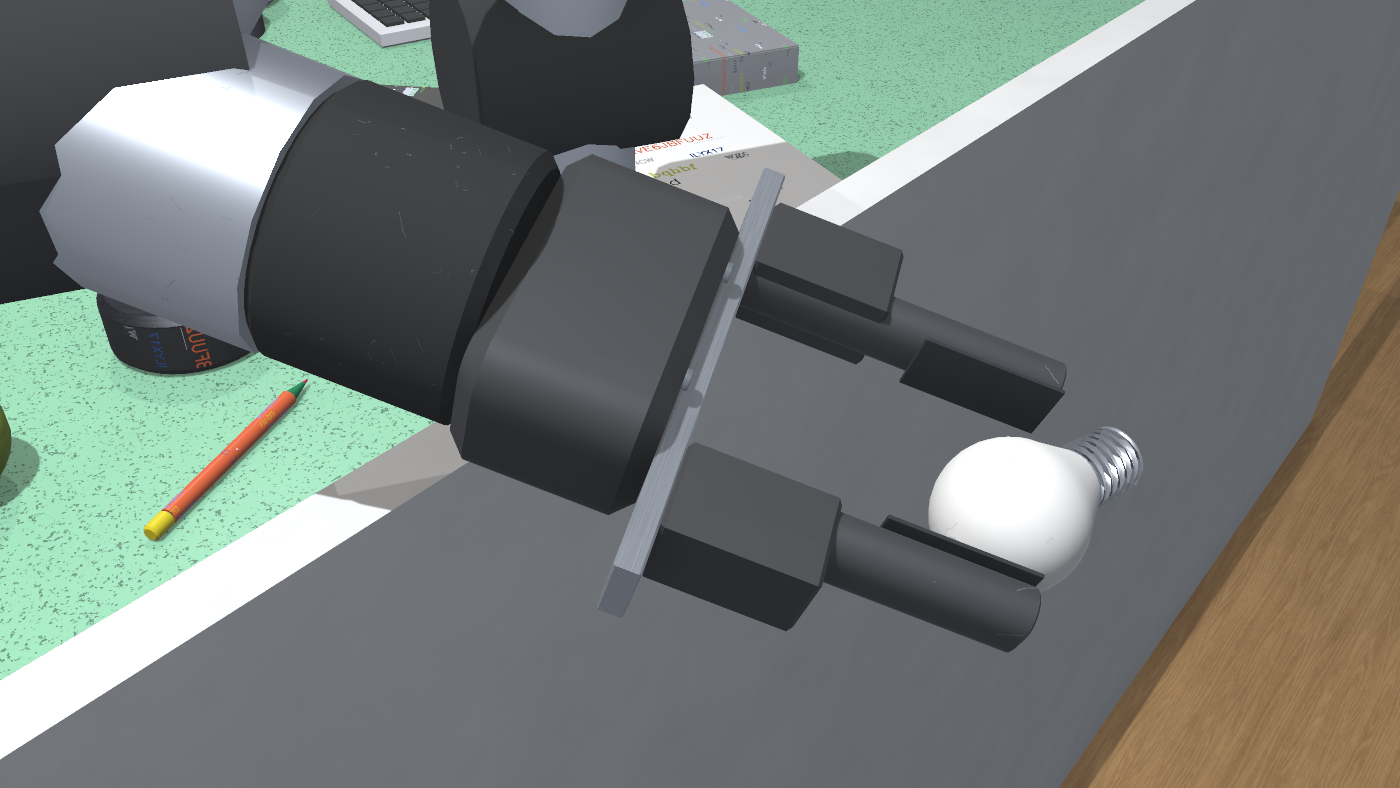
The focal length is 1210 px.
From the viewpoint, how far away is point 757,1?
3.699 ft

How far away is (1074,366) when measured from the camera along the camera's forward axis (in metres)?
0.72

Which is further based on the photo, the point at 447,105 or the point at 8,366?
the point at 8,366

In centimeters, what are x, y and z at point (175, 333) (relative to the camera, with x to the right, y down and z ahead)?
(-26.3, -3.0, 60.7)

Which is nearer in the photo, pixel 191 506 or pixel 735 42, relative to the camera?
pixel 191 506

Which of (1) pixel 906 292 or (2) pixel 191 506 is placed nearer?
(1) pixel 906 292

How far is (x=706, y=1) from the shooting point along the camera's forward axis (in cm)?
103.1

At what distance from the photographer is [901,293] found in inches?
19.29

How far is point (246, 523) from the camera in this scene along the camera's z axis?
20.99 inches

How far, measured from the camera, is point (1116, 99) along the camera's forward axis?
602 mm

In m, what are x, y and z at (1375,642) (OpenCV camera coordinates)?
(0.804, 0.296, 1.444)

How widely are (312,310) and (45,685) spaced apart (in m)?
0.10

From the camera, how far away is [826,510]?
0.25 meters

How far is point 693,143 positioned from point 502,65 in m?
0.33

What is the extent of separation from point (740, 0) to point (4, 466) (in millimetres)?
791

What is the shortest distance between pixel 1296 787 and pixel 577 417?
4.217ft

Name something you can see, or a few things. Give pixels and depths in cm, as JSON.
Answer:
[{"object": "pen", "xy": [221, 464], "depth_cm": 55.5}]

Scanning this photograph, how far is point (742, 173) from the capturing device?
0.78m
